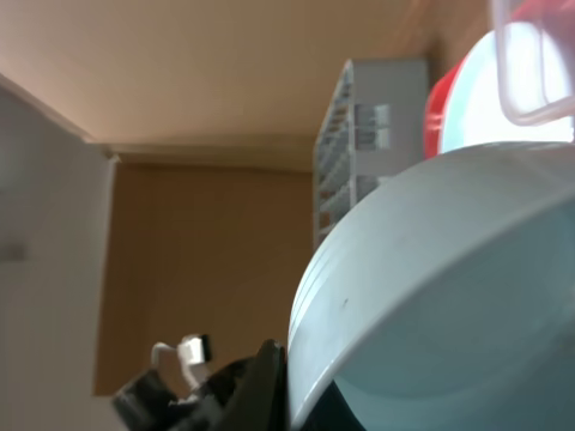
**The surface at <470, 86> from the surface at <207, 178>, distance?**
82.3 cm

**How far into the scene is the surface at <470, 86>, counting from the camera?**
36.5 cm

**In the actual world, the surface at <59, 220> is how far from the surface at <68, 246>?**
16.6 cm

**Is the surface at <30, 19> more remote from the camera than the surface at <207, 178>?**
No

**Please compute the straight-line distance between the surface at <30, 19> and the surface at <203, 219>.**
59.7 cm

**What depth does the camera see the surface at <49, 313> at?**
230.6 cm

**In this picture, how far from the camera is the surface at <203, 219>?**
107.2 cm

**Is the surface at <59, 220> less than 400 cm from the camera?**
Yes

